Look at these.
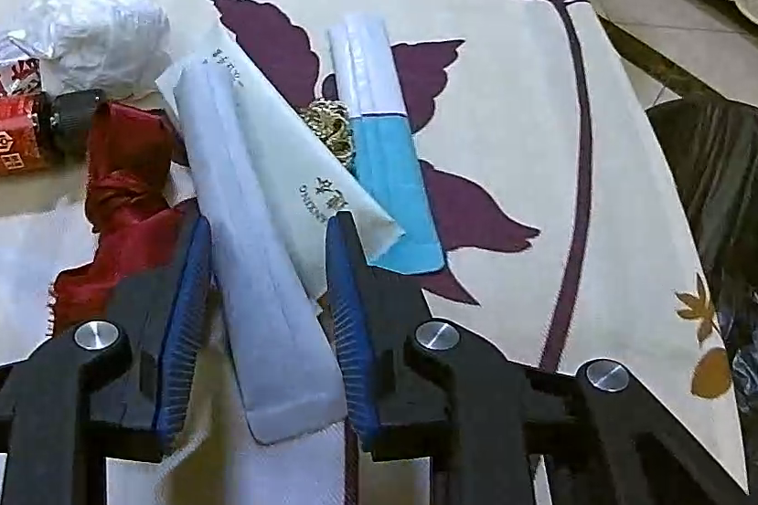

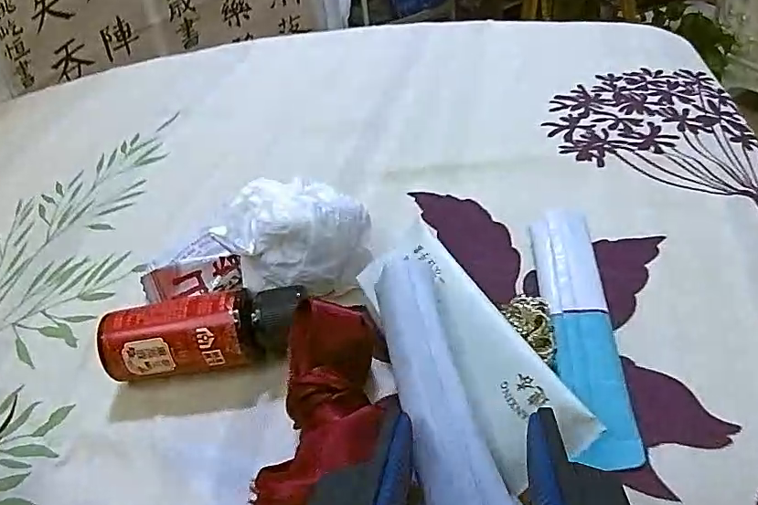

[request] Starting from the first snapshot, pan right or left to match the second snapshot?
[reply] left
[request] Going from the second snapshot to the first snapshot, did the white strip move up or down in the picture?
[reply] up
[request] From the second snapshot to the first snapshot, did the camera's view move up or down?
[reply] down
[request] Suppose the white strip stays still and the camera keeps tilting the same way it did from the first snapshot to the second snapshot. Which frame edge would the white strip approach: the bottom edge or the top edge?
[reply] the bottom edge
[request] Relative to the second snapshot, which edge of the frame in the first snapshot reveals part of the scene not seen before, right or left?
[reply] right
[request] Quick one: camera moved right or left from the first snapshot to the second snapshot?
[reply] left
